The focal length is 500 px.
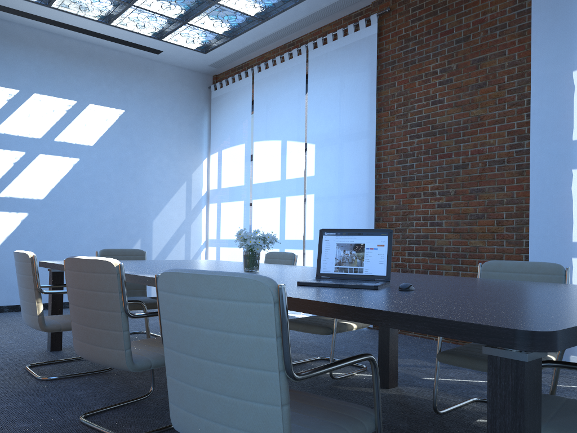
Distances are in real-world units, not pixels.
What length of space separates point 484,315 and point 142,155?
7.45 metres

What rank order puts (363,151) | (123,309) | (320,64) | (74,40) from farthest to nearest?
(74,40)
(320,64)
(363,151)
(123,309)

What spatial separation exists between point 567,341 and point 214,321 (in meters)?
0.93

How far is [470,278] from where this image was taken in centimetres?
311

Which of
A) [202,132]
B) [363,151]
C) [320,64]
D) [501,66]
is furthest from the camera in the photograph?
[202,132]

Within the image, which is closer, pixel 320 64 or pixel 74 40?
pixel 320 64

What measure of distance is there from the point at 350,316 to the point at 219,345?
0.44 meters

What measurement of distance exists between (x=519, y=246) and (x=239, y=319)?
402cm

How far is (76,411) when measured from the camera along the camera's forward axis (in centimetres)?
293

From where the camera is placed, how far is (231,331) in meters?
1.43

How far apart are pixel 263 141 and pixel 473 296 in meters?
5.99

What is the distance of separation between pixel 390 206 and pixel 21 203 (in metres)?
5.05

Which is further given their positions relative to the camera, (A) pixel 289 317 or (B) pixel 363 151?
(A) pixel 289 317

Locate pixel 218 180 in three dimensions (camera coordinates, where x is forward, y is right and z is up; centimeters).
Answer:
(860, -121, 97)

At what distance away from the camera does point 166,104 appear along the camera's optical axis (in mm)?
8388

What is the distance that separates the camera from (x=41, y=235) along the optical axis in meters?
7.14

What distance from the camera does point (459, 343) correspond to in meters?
5.14

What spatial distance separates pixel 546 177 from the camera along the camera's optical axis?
14.6ft

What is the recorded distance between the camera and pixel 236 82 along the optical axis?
27.0 feet

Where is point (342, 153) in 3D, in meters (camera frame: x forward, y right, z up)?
(6.37, 0.69, 1.06)

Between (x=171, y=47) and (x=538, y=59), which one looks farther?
(x=171, y=47)

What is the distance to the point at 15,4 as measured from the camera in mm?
6381

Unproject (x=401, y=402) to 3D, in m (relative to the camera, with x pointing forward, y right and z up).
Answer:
(3.21, 0.73, -1.07)
